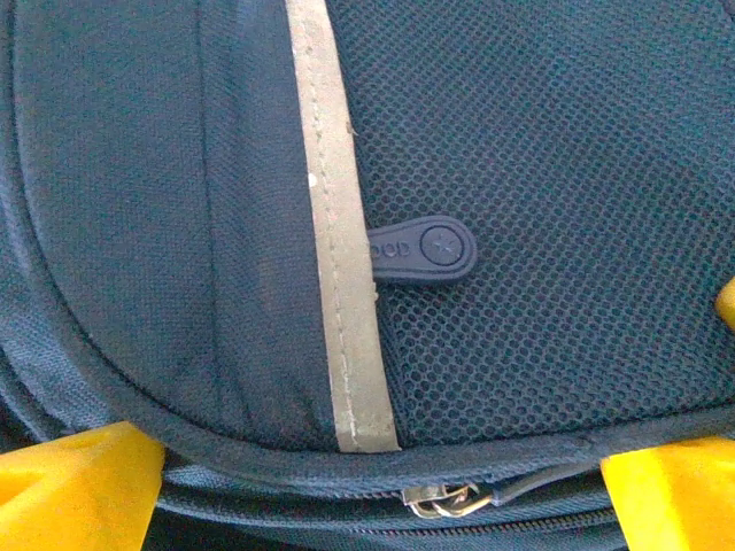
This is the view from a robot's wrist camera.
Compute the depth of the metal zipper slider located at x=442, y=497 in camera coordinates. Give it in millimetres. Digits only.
88
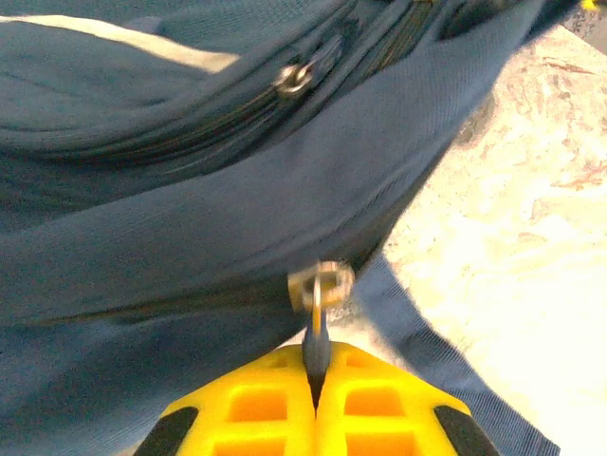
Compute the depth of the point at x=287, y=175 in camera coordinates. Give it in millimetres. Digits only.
123
